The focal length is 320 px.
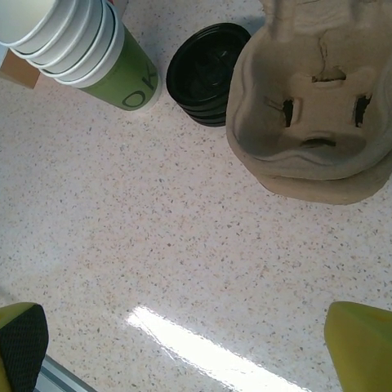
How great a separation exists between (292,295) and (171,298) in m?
0.124

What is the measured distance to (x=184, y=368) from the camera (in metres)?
0.322

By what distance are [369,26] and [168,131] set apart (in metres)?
0.230

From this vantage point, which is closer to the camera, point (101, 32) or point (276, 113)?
point (276, 113)

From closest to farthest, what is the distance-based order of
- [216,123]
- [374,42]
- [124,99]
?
[374,42] < [216,123] < [124,99]

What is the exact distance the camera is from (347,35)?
0.199 metres

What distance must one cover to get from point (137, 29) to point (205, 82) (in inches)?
6.58

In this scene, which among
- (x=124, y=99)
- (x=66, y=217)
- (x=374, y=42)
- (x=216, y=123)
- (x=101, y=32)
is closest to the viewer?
(x=374, y=42)

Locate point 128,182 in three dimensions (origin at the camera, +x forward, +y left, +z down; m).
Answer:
(0.386, 0.083, -0.016)

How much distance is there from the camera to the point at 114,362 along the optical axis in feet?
1.163

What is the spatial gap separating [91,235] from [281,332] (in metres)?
0.244

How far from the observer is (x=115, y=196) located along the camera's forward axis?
390mm

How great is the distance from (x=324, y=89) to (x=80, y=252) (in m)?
0.326

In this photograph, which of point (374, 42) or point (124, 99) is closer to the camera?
point (374, 42)

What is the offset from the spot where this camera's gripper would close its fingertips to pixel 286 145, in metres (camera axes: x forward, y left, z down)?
(0.149, -0.070, -0.073)

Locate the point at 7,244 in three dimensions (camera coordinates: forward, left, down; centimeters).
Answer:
(45.5, 27.9, 7.2)

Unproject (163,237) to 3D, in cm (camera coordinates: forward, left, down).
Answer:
(35.5, 3.6, 4.6)

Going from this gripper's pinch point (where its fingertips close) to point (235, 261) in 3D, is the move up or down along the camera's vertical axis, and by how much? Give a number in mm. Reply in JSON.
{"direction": "down", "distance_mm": 30}

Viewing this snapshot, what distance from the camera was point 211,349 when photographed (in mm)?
315

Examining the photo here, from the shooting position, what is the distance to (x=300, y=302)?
290 mm

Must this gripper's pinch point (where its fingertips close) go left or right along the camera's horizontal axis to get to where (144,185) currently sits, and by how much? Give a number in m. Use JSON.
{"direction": "left", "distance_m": 0.058}

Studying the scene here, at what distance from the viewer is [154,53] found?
0.400 metres

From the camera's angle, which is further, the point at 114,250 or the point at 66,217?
the point at 66,217

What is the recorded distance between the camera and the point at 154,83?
37.0cm

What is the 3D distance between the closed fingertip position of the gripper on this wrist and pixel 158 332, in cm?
27.3

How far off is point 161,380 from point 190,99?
28.7 cm

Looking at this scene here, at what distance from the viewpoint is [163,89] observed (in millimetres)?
387
